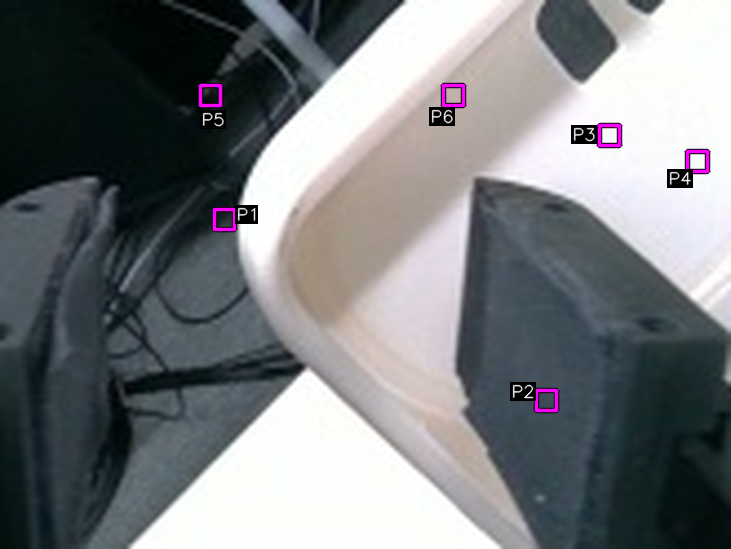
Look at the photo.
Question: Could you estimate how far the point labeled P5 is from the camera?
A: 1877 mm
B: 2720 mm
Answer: A

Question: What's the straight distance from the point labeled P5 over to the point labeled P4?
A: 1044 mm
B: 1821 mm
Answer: B

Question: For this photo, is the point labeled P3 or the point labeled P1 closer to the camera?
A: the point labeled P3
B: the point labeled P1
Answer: A

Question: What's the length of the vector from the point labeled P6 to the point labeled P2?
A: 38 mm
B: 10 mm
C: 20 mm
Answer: A

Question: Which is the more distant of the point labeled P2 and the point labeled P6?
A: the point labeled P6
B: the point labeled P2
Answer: A

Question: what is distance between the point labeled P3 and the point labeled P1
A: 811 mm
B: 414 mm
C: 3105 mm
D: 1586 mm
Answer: D

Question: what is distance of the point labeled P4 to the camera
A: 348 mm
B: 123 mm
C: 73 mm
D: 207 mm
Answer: B

